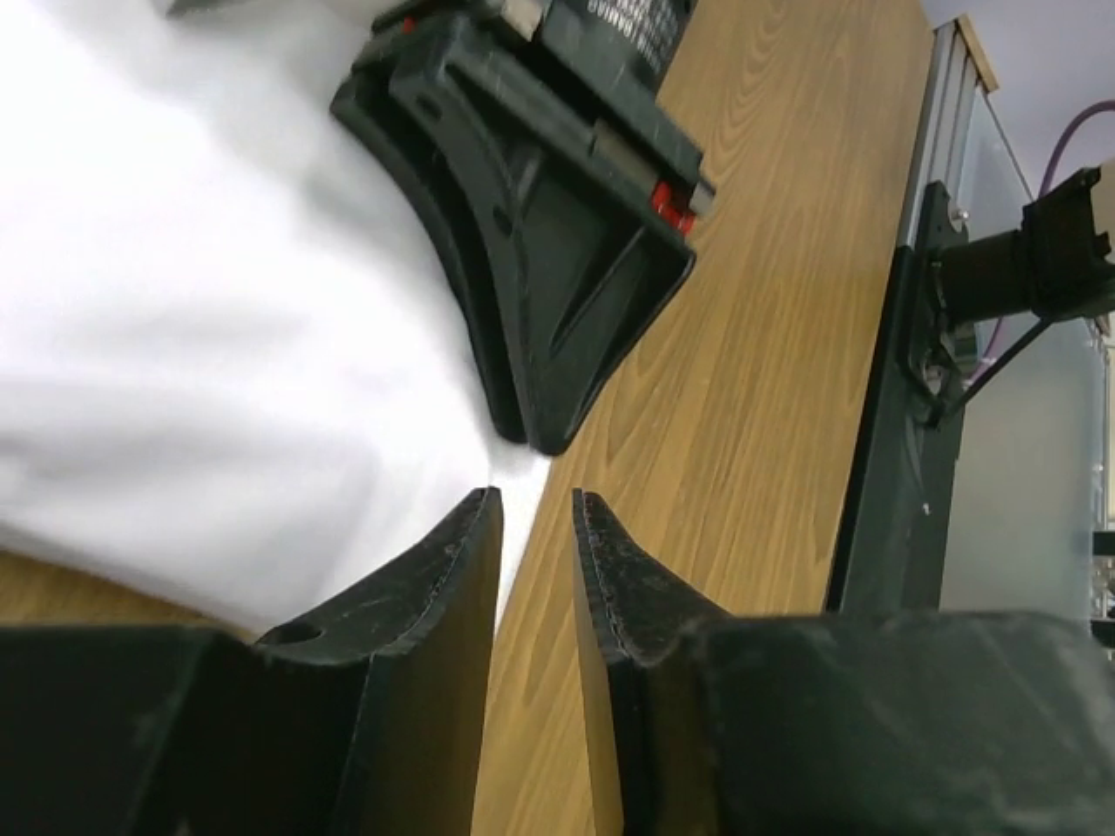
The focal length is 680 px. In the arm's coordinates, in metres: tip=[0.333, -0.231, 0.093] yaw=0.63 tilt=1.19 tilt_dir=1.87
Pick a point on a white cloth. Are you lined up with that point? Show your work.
White cloth: at (246, 413)
Spot straight below the gripper: (378, 518)
Offset right in the picture ~ -0.042 m
Offset up in the picture ~ 0.028 m
Picture right, in the arm's axes = (cos(yaw), sin(yaw)) = (cos(0.63), sin(0.63)) = (0.808, 0.589)
Picture up, in the arm's axes = (-sin(yaw), cos(yaw)) = (-0.589, 0.808)
Move = offset right * picture right + offset up * picture up = -0.042 * (0.808, 0.589) + 0.028 * (-0.589, 0.808) = (-0.050, -0.002) m
Goal = tip + move = (0.333, -0.231) + (-0.050, -0.002) = (0.283, -0.233) m
Distance to move = sqrt((-0.050)**2 + (-0.002)**2) = 0.050 m
Lined up (within 0.02 m)? 0.050 >= 0.02, so no
